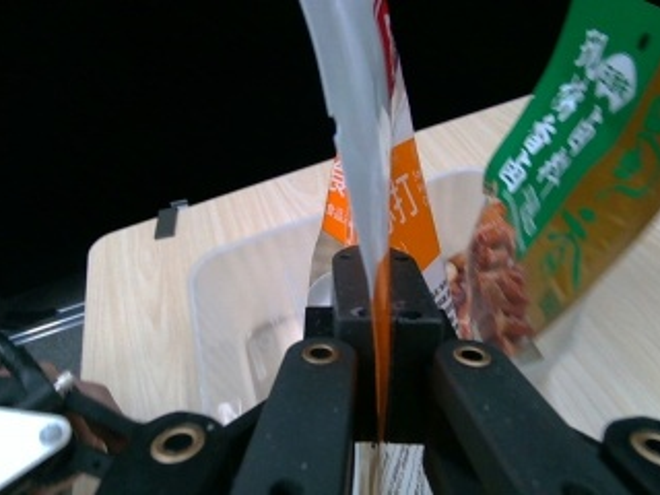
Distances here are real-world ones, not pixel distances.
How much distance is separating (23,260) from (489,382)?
1.20m

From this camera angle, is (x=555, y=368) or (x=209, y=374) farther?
(x=555, y=368)

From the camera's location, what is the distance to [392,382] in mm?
78

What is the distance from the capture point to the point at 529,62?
1148mm

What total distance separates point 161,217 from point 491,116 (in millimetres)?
400

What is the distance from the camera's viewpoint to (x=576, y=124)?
23.9cm

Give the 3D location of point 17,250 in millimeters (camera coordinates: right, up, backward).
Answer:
(-703, -7, -995)

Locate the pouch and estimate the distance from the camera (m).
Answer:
(588, 176), 0.218 m

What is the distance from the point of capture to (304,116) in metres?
0.94

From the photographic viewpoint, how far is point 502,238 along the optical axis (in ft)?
0.95

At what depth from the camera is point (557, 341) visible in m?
0.33

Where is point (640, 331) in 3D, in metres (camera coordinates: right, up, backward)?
(0.230, -0.062, -0.332)

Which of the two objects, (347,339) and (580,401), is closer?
(347,339)

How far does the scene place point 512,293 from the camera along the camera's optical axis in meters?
0.26

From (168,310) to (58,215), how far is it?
70.8 cm

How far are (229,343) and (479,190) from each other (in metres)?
0.23

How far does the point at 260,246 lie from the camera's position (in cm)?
32.9

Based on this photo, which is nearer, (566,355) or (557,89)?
(557,89)
